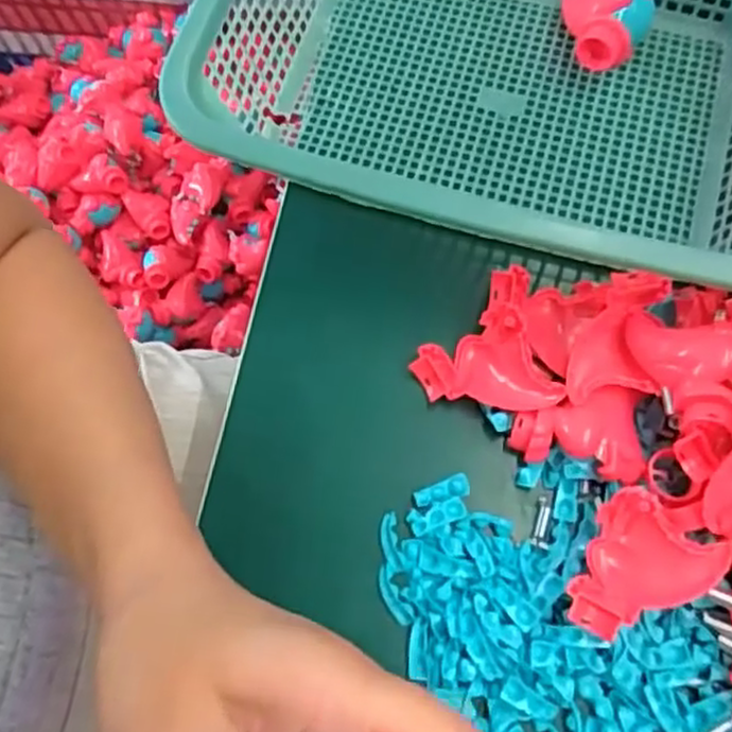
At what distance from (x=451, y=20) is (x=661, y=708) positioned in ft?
1.409

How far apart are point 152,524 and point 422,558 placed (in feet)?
0.582

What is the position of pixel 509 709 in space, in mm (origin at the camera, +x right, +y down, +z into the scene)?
(68, 157, 374)

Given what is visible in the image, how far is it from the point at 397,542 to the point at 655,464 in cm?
13.9

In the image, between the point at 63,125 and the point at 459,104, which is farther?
the point at 63,125

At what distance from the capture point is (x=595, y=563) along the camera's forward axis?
37.9cm

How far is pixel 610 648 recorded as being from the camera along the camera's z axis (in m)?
0.374

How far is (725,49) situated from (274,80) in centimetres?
30.0

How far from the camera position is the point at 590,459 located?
0.394 m

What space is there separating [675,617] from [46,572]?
1.002 feet

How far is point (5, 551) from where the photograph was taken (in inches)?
14.60

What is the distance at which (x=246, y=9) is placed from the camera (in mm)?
431

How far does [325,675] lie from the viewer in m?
0.211

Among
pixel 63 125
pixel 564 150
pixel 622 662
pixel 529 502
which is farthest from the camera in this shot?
pixel 63 125

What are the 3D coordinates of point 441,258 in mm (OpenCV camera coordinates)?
(46, -67, 450)

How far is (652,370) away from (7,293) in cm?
30.3

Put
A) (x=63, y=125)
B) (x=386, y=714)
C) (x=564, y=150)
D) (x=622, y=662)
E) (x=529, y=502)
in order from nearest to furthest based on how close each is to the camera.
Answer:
(x=386, y=714), (x=622, y=662), (x=529, y=502), (x=564, y=150), (x=63, y=125)

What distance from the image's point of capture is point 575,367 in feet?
1.297

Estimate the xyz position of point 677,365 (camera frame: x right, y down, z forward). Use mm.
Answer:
(152, -2, 367)

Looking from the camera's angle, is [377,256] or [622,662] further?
[377,256]

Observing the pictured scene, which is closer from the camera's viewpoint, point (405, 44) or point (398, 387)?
point (398, 387)

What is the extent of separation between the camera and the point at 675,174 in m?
0.460

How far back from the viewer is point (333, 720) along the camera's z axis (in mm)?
207
